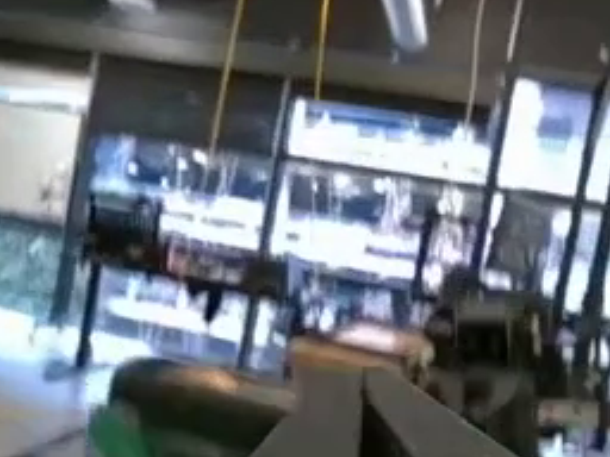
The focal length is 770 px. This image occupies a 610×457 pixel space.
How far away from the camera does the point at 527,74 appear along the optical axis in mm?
4658

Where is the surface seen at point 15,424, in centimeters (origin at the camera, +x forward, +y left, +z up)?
(354.4, 136.5, -92.6)

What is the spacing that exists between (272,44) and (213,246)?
1338mm

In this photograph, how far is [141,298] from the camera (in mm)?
4842

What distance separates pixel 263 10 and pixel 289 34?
0.24m

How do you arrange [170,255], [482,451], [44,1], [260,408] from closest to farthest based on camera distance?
1. [482,451]
2. [260,408]
3. [170,255]
4. [44,1]

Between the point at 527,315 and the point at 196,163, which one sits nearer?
the point at 527,315

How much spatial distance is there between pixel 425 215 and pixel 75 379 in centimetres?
231.2

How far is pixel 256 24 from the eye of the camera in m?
4.98

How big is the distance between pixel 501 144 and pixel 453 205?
45.9cm

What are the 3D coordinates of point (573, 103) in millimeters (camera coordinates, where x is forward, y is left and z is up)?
(4565, -1553, 721)

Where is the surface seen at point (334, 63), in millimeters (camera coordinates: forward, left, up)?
(4862, -180, 1022)

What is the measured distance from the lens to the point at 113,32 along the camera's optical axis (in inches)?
202.29

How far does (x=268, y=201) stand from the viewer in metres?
4.77

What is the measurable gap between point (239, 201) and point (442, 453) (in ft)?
15.62

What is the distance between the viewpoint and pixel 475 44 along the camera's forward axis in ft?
15.54

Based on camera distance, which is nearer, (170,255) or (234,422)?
(234,422)

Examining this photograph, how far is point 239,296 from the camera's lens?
15.205 feet

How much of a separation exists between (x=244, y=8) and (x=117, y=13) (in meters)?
0.86

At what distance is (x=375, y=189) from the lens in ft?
15.32

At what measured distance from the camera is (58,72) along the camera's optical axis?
16.980ft

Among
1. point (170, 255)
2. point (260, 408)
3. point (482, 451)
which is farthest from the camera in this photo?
point (170, 255)
